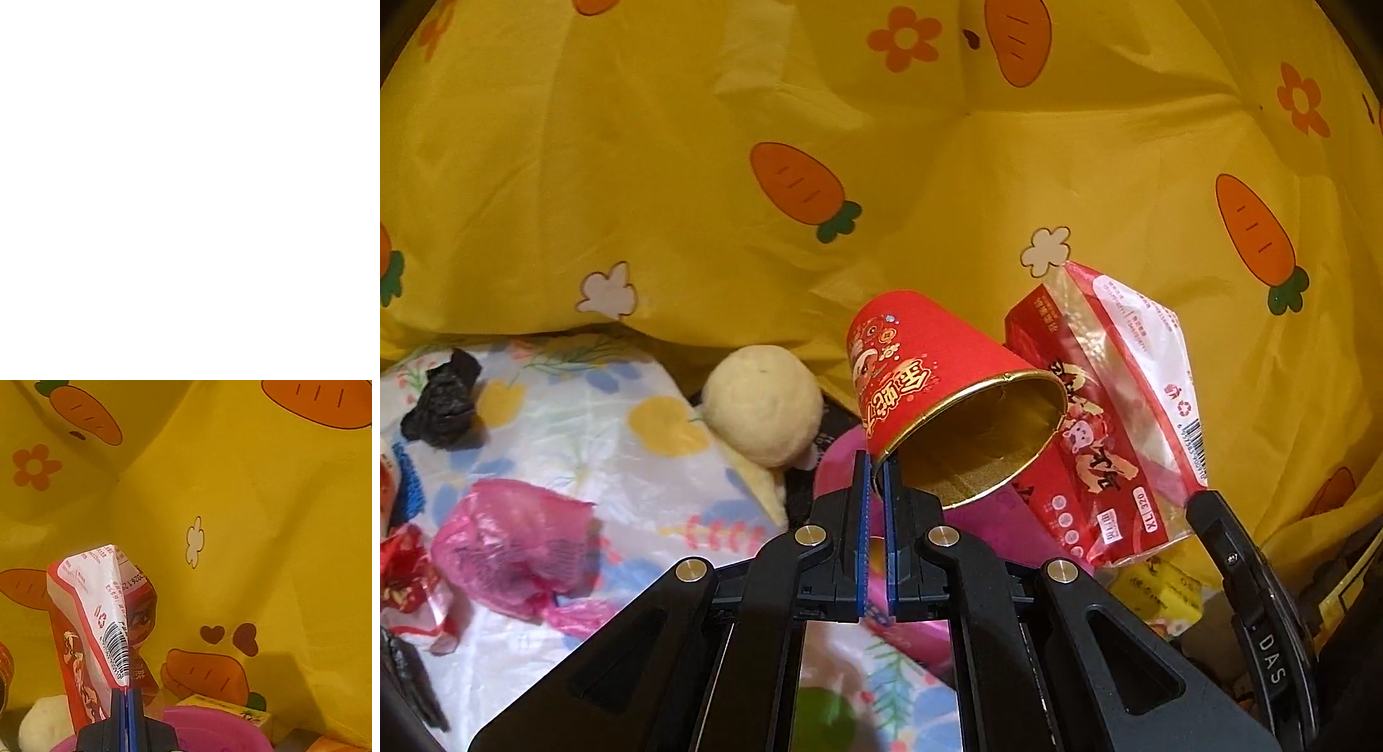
the red snack wrapper @ (99, 636) → point (12, 454) length	0.453 m
the pink bin @ (217, 742) → point (339, 738) length	0.171 m
point (139, 747) → point (212, 572) length	0.358 m
point (370, 517) → point (302, 660) length	0.198 m
depth at the red snack wrapper @ (99, 636)	0.134 m
